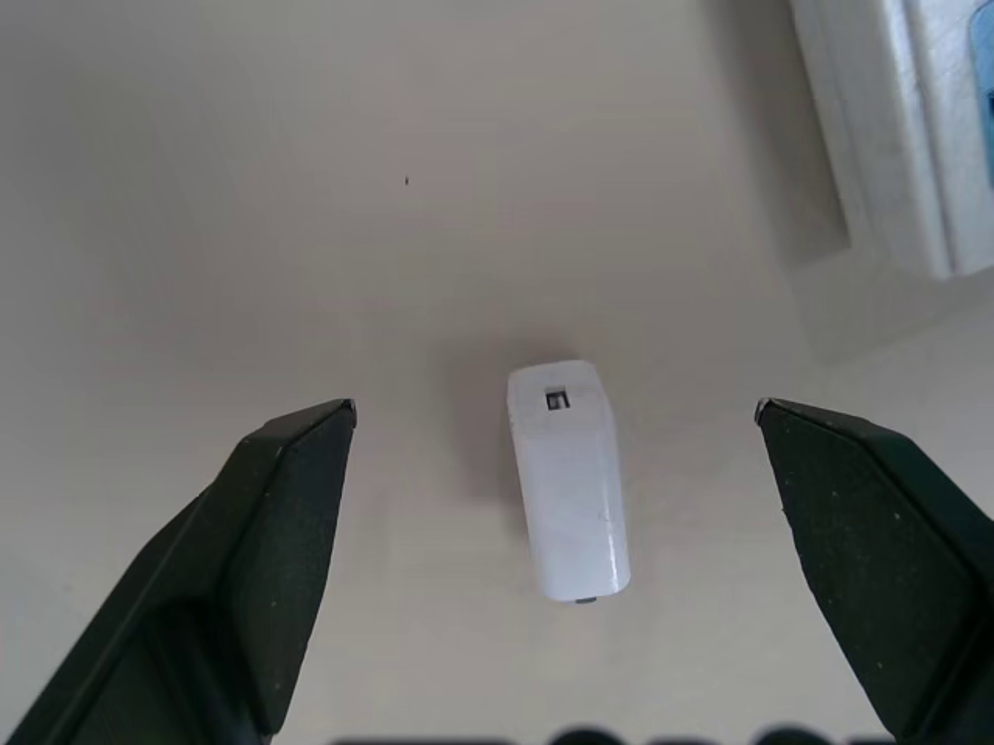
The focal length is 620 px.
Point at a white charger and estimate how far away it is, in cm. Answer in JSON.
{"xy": [570, 480], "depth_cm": 13.6}
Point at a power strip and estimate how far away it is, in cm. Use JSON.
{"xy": [893, 124], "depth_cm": 11.1}
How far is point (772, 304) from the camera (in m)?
0.163
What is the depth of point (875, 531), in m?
0.072
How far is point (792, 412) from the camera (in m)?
0.094
